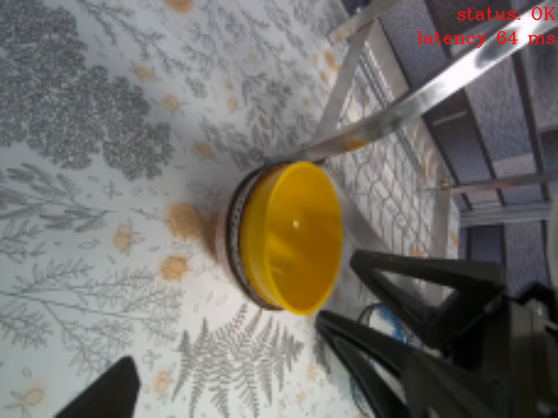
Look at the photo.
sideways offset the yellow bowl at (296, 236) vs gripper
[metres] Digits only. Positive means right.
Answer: 0.027
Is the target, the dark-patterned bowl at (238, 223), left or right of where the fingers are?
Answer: left
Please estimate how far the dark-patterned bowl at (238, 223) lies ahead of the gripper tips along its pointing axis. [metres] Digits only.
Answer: 0.116
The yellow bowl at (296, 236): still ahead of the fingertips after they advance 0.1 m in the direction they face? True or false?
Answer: True.
